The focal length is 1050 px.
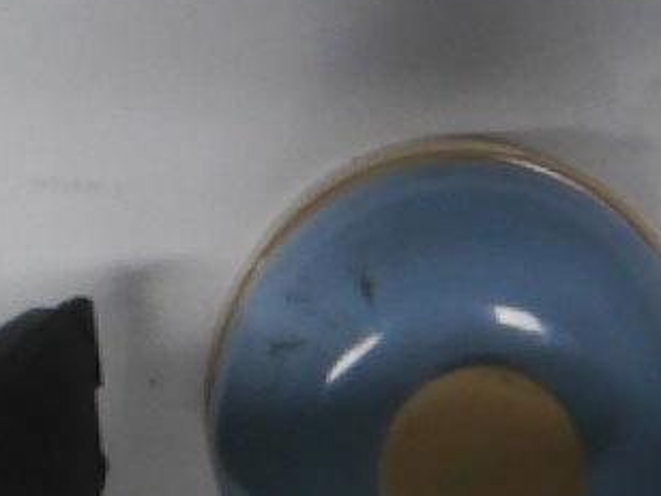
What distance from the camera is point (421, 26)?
0.472ft

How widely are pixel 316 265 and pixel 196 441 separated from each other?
0.04 metres

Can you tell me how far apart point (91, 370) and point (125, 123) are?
0.04m

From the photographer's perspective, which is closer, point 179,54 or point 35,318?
point 35,318

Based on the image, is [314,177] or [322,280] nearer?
[322,280]

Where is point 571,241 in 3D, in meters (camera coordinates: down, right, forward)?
(-0.001, 0.027, 0.115)

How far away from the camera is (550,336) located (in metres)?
0.11

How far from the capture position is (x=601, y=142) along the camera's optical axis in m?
0.14

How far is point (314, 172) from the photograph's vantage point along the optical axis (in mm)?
146

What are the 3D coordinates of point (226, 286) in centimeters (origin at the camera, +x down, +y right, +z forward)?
(0.5, -1.4, 14.8)

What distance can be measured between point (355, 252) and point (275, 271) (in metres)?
0.01

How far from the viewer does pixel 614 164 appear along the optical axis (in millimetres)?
144

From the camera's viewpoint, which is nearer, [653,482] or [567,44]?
[653,482]

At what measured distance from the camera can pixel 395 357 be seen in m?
0.11

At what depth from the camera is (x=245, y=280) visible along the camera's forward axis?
0.15 m

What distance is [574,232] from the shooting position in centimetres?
11.6

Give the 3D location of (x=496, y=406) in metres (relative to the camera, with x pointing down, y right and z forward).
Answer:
(0.016, 0.017, 0.106)

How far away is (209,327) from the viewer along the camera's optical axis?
14.9 centimetres
